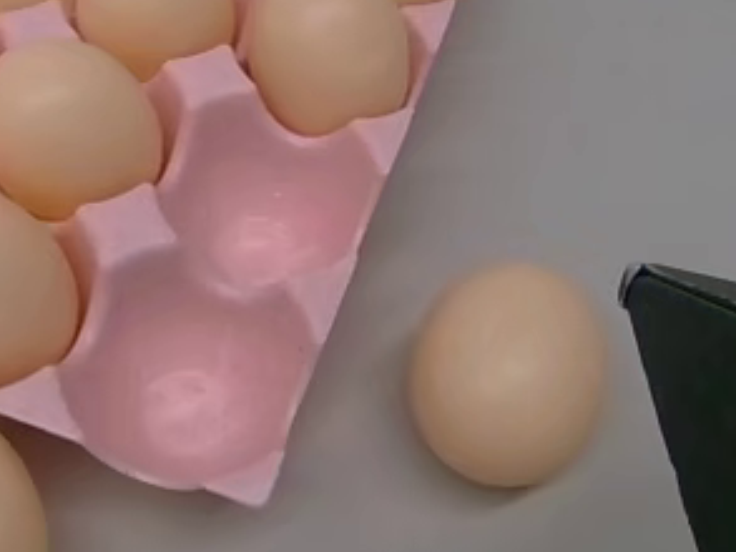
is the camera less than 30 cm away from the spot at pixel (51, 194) Yes
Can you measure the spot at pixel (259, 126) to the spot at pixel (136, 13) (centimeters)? Roughly 3.8 cm
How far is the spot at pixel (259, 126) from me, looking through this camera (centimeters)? Roughly 22.4 cm
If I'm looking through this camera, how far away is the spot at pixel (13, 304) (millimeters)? Roughly 176 mm
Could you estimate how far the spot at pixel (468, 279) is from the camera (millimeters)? Roughly 204 mm
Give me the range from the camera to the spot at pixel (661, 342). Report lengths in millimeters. Roughly 101 mm
